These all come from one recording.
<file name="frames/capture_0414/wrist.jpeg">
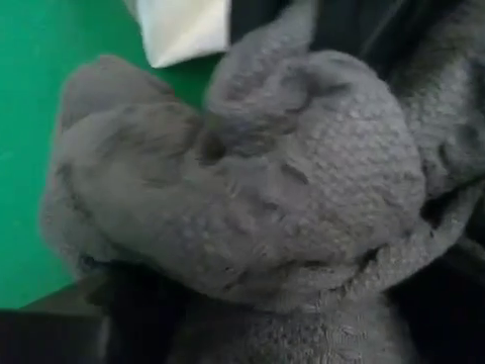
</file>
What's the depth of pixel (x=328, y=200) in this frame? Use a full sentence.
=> Looking through the camera, pixel (x=328, y=200) is about 6.2 cm away.
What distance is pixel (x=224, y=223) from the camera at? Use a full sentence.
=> The camera's distance to pixel (x=224, y=223) comes out to 6.4 cm.
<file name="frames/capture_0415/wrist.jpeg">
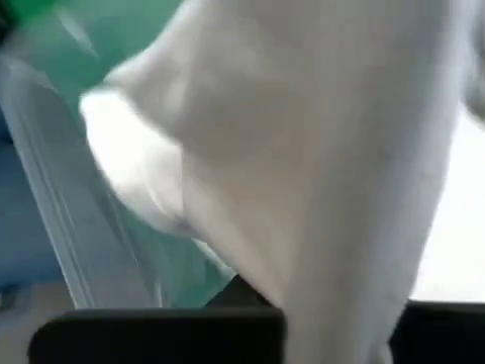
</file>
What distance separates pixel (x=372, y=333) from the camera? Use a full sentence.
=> Seen from the camera, pixel (x=372, y=333) lies at a depth of 4.6 cm.
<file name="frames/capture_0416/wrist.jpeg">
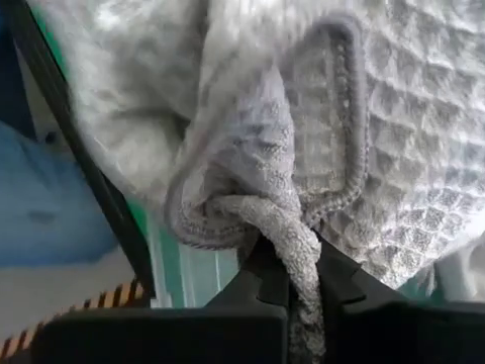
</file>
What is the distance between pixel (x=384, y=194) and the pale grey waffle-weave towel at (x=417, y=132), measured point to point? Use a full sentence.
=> The distance from pixel (x=384, y=194) to the pale grey waffle-weave towel at (x=417, y=132) is 2.5 cm.
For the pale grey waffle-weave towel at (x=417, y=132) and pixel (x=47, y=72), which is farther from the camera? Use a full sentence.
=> Between pixel (x=47, y=72) and the pale grey waffle-weave towel at (x=417, y=132), the one that lies farther from the camera is pixel (x=47, y=72).
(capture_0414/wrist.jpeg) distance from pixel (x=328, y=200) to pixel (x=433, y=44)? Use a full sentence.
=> Between pixel (x=328, y=200) and pixel (x=433, y=44), the distance is 4.4 cm.
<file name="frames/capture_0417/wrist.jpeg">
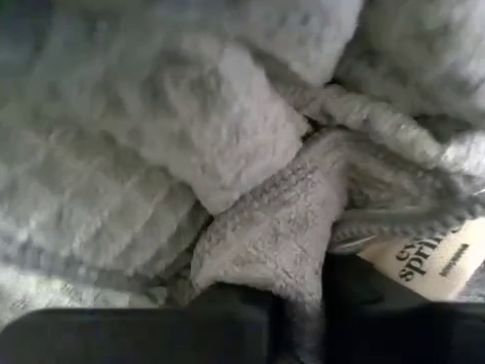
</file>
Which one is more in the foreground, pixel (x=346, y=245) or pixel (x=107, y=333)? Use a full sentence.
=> Of pixel (x=346, y=245) and pixel (x=107, y=333), the shallower in depth is pixel (x=107, y=333).
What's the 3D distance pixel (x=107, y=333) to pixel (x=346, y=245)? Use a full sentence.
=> Pixel (x=107, y=333) and pixel (x=346, y=245) are 6.7 cm apart.
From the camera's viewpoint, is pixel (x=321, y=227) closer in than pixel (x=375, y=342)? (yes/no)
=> No.
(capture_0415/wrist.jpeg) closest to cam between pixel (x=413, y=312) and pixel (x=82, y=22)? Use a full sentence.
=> Of pixel (x=413, y=312) and pixel (x=82, y=22), the shallower in depth is pixel (x=413, y=312).
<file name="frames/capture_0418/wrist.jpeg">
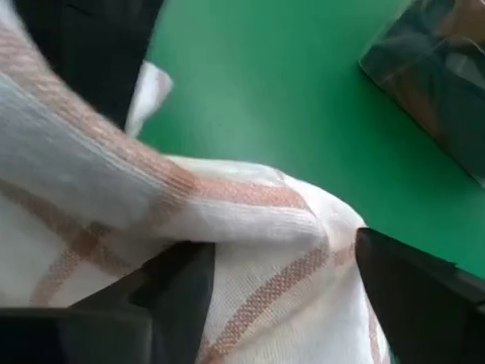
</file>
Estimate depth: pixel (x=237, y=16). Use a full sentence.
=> From the lens, pixel (x=237, y=16) is about 32.8 cm away.
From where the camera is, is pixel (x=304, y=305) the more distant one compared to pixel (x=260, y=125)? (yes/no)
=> No.
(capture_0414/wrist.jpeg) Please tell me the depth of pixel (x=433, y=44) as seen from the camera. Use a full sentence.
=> The camera sees pixel (x=433, y=44) at a depth of 7.1 cm.
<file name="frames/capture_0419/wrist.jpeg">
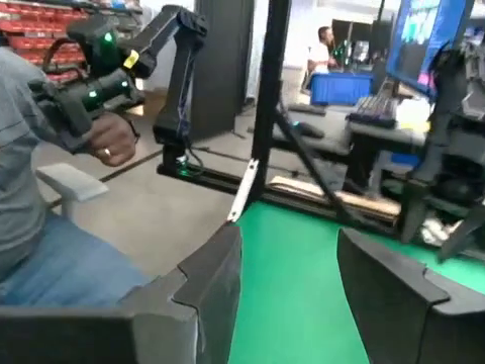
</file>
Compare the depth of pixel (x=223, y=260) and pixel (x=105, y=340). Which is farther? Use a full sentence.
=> Of the two, pixel (x=223, y=260) and pixel (x=105, y=340), the farther is pixel (x=223, y=260).
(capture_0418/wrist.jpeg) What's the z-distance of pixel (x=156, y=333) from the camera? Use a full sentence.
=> The estimated depth of pixel (x=156, y=333) from the camera is 5.9 cm.
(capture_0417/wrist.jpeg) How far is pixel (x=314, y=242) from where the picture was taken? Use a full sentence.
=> The camera's distance to pixel (x=314, y=242) comes out to 7.3 cm.
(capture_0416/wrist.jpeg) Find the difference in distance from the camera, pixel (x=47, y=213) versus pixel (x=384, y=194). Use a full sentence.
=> Along the optical axis, pixel (x=47, y=213) is offset behind pixel (x=384, y=194) by 38.9 cm.
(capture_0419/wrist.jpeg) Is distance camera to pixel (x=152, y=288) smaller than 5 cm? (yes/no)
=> No.
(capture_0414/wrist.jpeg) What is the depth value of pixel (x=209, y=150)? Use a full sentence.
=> Relative to the camera, pixel (x=209, y=150) sits at a depth of 7.2 cm.
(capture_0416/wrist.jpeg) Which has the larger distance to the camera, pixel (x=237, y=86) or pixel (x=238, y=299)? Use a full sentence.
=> For pixel (x=237, y=86) versus pixel (x=238, y=299), the deeper object is pixel (x=237, y=86).
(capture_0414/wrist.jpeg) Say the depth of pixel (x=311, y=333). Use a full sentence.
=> From the lens, pixel (x=311, y=333) is about 7.3 cm away.
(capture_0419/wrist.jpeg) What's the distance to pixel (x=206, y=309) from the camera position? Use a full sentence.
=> The camera is separated from pixel (x=206, y=309) by 6.6 cm.
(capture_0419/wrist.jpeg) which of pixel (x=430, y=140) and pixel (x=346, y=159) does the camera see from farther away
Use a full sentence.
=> As for pixel (x=430, y=140) and pixel (x=346, y=159), the farther away is pixel (x=346, y=159).
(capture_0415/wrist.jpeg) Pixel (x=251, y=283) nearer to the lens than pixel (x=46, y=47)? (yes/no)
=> Yes.
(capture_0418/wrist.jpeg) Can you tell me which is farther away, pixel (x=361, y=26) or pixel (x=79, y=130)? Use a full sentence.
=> Between pixel (x=361, y=26) and pixel (x=79, y=130), the object deeper in the scene is pixel (x=361, y=26).
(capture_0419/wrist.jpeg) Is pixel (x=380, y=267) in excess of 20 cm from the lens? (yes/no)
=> No.
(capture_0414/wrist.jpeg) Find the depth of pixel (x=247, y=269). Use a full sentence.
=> The distance from the camera to pixel (x=247, y=269) is 6.6 cm.
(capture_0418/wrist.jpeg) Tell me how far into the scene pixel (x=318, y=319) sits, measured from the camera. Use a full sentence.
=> The depth of pixel (x=318, y=319) is 11.5 cm.
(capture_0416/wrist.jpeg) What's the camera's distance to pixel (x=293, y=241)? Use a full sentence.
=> The camera's distance to pixel (x=293, y=241) comes out to 7.8 cm.
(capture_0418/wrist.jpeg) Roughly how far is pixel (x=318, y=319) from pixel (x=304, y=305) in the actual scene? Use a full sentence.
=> Pixel (x=318, y=319) and pixel (x=304, y=305) sit about 1.0 cm from each other.
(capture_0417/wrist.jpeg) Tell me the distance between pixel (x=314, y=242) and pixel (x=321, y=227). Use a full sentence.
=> distance from pixel (x=314, y=242) to pixel (x=321, y=227) is roughly 0.4 cm
